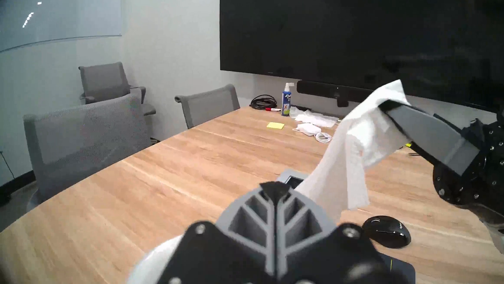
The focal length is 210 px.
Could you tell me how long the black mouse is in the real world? 9.9 centimeters.
